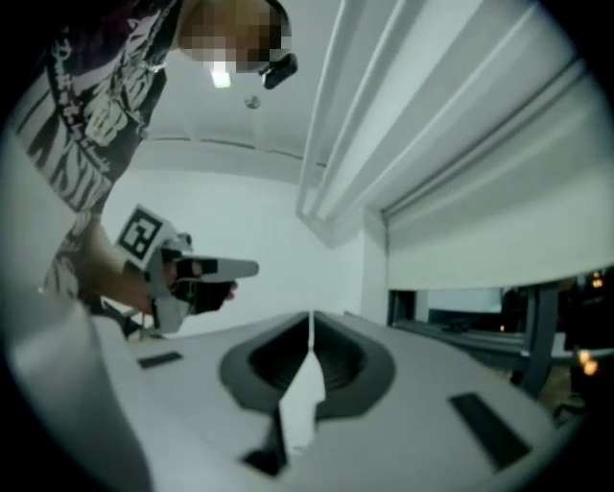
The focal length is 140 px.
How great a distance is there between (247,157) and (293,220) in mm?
1404

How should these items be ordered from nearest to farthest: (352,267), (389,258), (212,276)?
(212,276)
(389,258)
(352,267)

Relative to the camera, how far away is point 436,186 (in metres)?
0.634

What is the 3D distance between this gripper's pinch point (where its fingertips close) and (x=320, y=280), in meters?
1.661

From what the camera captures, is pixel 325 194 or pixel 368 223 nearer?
pixel 368 223

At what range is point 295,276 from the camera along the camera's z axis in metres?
1.665

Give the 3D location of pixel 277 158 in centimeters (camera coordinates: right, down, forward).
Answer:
(-54.4, -139.9, 217.9)

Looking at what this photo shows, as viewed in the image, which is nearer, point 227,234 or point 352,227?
point 352,227

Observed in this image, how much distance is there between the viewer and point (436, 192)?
64.3 cm

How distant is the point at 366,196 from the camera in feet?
3.612

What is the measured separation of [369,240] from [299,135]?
7.109 feet

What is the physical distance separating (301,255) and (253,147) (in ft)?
6.956

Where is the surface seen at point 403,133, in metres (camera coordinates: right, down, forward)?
(0.526, -0.616, 0.615)

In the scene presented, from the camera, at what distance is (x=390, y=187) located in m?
0.841

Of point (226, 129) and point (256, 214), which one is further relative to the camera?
point (226, 129)

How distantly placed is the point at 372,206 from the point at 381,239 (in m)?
0.275

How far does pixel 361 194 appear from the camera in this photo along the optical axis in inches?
48.29

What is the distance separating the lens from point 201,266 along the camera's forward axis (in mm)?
150

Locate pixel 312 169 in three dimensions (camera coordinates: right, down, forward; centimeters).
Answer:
(1.6, -58.4, 109.2)

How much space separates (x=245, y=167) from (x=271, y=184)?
570mm

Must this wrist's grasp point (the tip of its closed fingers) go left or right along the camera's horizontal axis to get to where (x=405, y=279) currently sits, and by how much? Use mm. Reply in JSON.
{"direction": "right", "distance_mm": 616}

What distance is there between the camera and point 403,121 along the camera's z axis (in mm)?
557

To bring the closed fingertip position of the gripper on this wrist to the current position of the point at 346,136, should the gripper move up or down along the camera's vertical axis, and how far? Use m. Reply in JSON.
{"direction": "up", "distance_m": 0.701}

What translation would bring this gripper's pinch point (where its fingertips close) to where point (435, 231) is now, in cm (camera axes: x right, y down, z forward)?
(69.2, -11.2, 53.9)

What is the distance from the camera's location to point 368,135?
31.02 inches

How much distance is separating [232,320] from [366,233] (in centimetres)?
164.5

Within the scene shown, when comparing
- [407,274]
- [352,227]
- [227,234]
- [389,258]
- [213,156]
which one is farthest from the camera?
[213,156]
